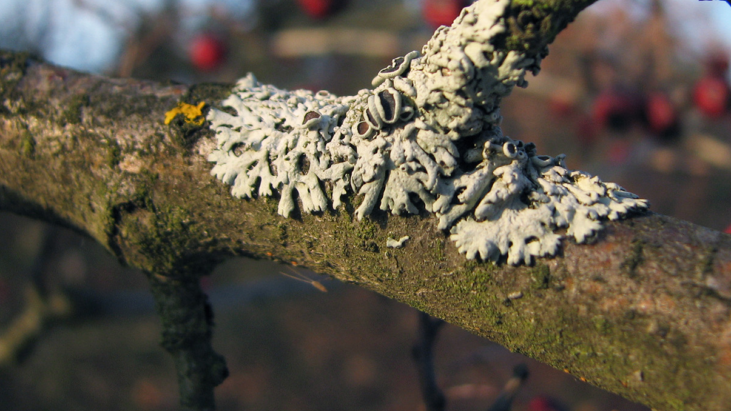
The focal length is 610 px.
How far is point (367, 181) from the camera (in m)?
0.080
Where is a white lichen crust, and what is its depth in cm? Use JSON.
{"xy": [417, 148], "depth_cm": 8.0}
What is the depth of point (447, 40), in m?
0.078
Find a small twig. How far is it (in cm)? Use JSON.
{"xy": [429, 390], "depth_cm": 12.4}
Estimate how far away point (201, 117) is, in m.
0.089
